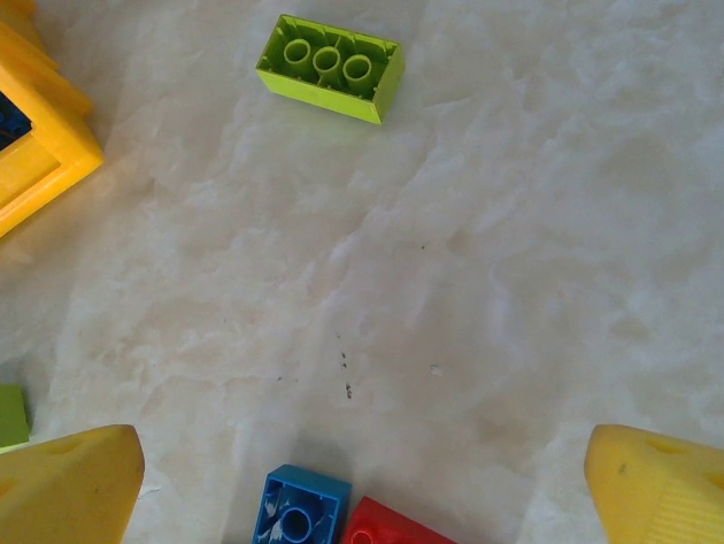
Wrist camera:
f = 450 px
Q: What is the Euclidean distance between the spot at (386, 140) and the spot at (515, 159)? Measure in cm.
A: About 6.1 centimeters.
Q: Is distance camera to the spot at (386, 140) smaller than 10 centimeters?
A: No.
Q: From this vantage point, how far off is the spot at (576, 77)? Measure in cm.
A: About 20.7 centimeters.
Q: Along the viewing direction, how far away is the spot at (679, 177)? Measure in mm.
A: About 190 millimeters.
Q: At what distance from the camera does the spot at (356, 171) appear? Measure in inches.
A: About 8.7 inches.
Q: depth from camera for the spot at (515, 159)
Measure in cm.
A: About 20.7 centimeters.
